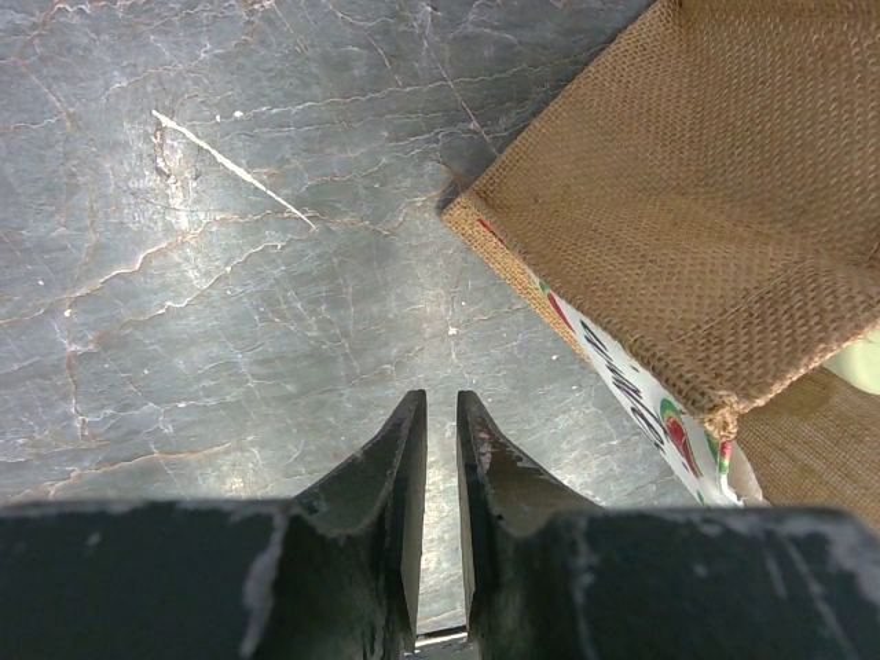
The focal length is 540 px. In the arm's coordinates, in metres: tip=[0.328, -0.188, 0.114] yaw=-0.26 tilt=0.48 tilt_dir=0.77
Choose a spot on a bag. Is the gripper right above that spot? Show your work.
Bag: pixel (688, 206)
Spot straight below the gripper: (381, 273)
Gap right in the image ≈ 0.086 m
Gap up in the image ≈ 0.043 m
Image right, in the arm's axes = (cos(yaw), sin(yaw)) = (cos(-0.26), sin(-0.26)) = (0.966, -0.257)
Image up, in the arm's axes = (-sin(yaw), cos(yaw)) = (0.257, 0.966)
Move = gap right * image right + gap up * image up = 0.086 * (0.966, -0.257) + 0.043 * (0.257, 0.966) = (0.094, 0.019) m
Target = tip + move = (0.328, -0.188) + (0.094, 0.019) = (0.422, -0.169) m
Length of the move = sqrt(0.094^2 + 0.019^2) = 0.096 m
Lined up (within 0.02 m)? 0.096 >= 0.02, so no
